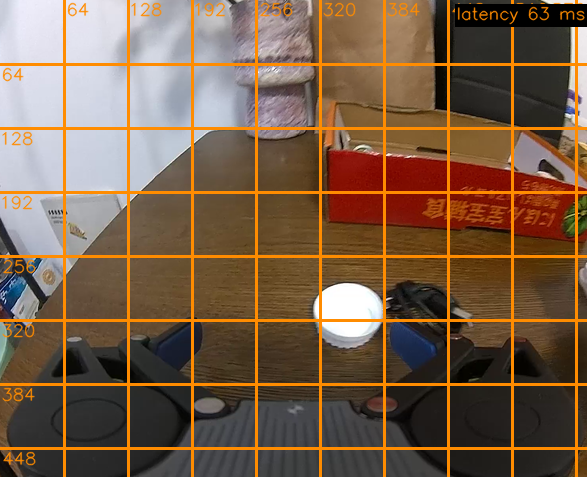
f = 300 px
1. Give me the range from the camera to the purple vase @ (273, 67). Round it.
It's 39cm away.
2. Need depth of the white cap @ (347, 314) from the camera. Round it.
17cm or so.
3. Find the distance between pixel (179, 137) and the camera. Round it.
The camera is 62cm from pixel (179, 137).
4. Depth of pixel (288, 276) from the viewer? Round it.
About 22cm.
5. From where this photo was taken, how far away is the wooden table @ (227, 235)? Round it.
It's 26cm away.
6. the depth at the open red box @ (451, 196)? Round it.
It's roughly 23cm from the lens.
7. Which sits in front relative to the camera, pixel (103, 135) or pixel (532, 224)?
Pixel (532, 224), by the look of it.
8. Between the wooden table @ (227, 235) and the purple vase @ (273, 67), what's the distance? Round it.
About 29cm apart.
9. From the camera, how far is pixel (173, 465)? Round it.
Close to 4cm.
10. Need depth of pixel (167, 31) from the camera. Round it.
I'd say 47cm.
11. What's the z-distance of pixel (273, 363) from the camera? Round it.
Somewhere near 16cm.
